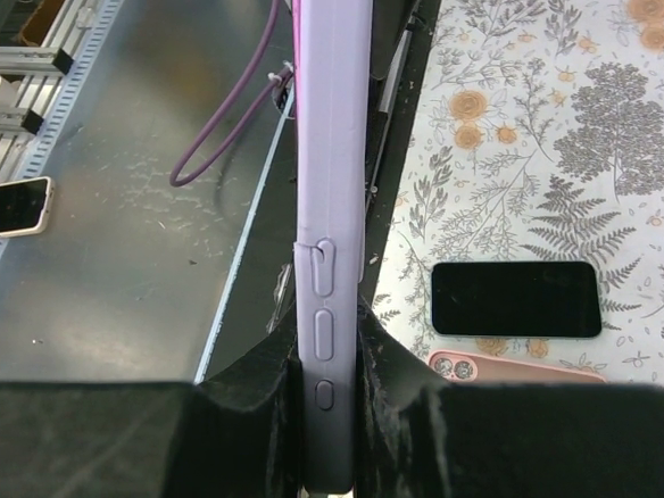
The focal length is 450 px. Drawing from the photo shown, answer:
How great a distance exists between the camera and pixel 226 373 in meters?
0.084

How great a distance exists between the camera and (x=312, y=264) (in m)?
0.083

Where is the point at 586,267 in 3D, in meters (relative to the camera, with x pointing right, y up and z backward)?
(0.229, -0.017, -0.399)

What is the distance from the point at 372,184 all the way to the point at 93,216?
35.7 centimetres

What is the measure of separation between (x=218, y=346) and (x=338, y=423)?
39.6cm

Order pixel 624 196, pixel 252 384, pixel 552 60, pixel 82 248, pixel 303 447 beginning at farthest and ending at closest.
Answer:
1. pixel 82 248
2. pixel 552 60
3. pixel 624 196
4. pixel 303 447
5. pixel 252 384

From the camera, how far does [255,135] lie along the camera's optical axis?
1.791 feet

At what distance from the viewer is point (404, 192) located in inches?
18.69

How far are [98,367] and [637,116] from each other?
0.626m

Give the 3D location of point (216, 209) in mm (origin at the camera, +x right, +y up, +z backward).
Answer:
(-135, 46, -522)

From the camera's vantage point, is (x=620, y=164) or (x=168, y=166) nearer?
(x=620, y=164)

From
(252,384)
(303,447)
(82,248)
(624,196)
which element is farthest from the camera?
(82,248)

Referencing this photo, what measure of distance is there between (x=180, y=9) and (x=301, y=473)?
2.398 feet

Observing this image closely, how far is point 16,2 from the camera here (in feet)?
5.946

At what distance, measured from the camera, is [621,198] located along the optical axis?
0.419 m

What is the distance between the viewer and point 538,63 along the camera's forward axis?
0.488 metres

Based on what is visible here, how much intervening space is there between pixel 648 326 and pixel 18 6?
7.794ft

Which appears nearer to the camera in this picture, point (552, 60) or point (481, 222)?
point (481, 222)

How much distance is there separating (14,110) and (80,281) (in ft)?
0.983

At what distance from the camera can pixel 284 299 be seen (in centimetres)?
46.5

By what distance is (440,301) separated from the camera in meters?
0.418

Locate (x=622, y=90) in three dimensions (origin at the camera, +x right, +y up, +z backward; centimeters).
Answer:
(29.9, 16.3, -45.3)
